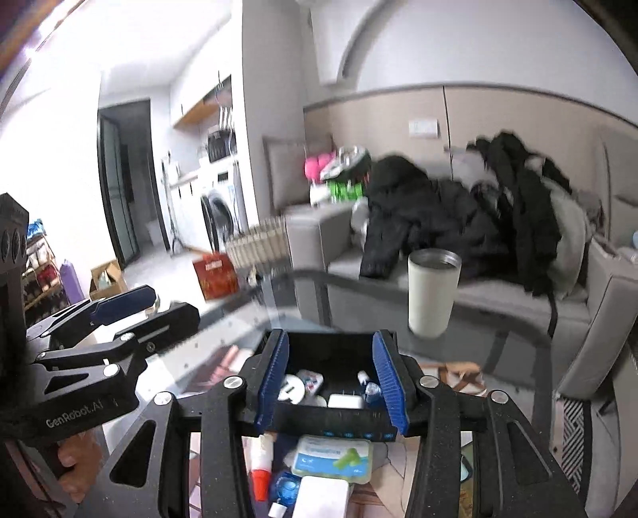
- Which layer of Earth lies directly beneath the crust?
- The mantle
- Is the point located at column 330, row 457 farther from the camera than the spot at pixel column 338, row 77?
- nope
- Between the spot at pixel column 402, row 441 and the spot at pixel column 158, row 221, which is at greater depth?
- the spot at pixel column 158, row 221
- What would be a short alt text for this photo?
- Gripper over a cluttered glass table in a home
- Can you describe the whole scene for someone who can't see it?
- A black gripper with blue pads is held over a glass table crowded with small items, including a dark tray and a pale cup. Behind it, a grey sofa is piled with dark clothes. To the left, a bright passage has a front-loading washing machine and an open doorway.
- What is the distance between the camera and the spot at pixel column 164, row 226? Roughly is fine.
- roughly 2.49 metres
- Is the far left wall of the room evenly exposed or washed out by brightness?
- Washed out by brightness
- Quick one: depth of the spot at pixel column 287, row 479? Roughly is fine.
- roughly 0.18 metres
